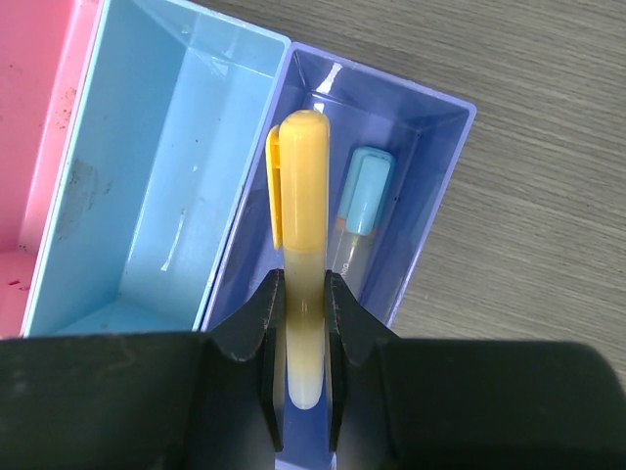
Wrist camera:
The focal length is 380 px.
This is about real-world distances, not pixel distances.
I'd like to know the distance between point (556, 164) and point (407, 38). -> Close to 4.2 inches.
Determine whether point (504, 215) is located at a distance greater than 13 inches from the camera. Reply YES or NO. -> NO
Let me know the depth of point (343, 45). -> 8.3 inches from the camera.
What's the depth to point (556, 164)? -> Its depth is about 8.2 inches.
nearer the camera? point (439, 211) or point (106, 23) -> Point (106, 23) is closer to the camera.
